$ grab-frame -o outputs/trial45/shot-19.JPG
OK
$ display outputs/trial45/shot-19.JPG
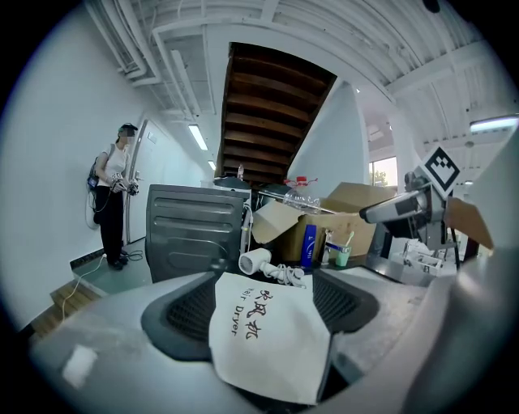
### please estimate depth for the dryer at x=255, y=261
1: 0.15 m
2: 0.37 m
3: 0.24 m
2: 0.37 m

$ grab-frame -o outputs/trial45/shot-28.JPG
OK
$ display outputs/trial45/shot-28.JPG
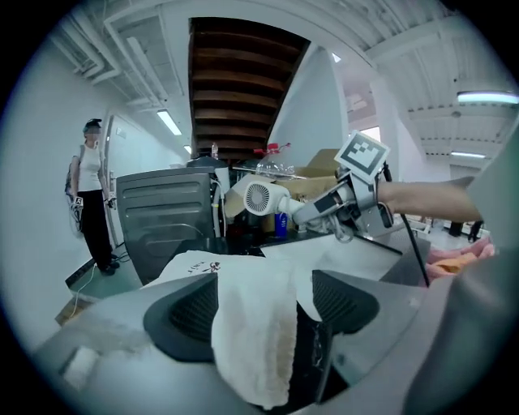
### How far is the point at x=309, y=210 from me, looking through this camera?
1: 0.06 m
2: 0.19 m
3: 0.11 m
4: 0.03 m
2: 0.19 m

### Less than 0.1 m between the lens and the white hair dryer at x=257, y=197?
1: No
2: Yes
1: No

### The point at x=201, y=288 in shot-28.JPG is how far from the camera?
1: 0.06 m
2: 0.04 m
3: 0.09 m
1: 0.06 m

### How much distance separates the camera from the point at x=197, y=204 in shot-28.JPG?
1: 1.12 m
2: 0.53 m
2: 0.53 m

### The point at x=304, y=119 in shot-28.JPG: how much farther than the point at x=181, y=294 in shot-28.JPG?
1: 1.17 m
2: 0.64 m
1: 1.17 m

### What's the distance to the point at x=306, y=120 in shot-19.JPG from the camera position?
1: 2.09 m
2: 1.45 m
2: 1.45 m

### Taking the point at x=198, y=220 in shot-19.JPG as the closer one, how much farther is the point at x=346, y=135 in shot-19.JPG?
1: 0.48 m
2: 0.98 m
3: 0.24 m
1: 0.48 m

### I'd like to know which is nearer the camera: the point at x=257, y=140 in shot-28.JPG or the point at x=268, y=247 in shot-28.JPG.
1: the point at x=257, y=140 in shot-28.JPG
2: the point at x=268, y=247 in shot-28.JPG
2: the point at x=268, y=247 in shot-28.JPG

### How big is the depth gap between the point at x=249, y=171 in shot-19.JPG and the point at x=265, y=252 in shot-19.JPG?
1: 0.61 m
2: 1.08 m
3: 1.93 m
3: 1.93 m

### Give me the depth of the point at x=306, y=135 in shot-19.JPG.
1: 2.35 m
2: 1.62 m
2: 1.62 m

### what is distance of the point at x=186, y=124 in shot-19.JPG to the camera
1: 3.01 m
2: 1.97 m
2: 1.97 m

